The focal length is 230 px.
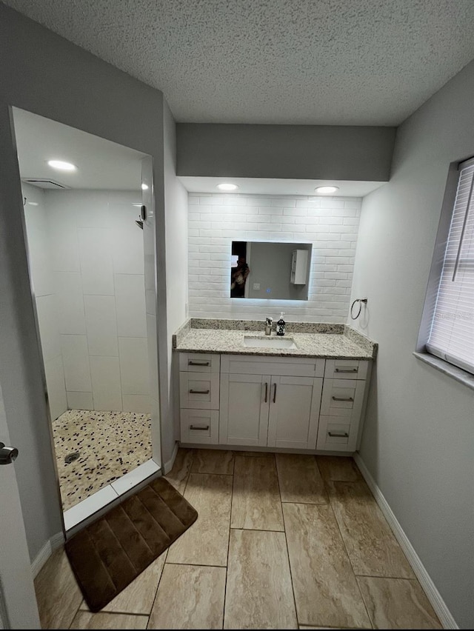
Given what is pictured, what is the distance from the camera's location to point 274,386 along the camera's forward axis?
1832 millimetres

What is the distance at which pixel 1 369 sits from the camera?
3.13 feet

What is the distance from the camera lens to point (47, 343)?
210 cm

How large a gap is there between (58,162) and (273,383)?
210 cm

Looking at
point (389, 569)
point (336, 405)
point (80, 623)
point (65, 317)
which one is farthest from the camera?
point (65, 317)

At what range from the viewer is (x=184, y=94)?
137 centimetres

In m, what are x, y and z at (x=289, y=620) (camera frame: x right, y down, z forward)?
(0.23, 1.35, 1.01)

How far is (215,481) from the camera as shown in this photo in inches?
67.3

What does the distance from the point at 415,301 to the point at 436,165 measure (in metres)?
0.74

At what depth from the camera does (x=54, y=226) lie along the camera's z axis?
2.07 m

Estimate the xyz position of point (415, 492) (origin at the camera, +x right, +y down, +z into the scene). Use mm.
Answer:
(983, 975, 1259)

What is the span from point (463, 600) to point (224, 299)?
7.16ft

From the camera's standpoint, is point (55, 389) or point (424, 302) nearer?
point (424, 302)

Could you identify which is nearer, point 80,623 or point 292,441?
point 80,623

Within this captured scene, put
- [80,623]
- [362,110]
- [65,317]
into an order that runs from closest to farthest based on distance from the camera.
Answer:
[80,623], [362,110], [65,317]

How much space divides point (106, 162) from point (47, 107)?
0.46m

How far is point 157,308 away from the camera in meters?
1.52

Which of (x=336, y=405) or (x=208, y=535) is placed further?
(x=336, y=405)

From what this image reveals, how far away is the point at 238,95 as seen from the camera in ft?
4.49

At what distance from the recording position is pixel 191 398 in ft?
6.14

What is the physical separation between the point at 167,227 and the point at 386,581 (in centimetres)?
231

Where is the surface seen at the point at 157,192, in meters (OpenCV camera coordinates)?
(-0.49, -0.76, 1.42)

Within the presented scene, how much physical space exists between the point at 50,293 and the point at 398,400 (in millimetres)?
2917
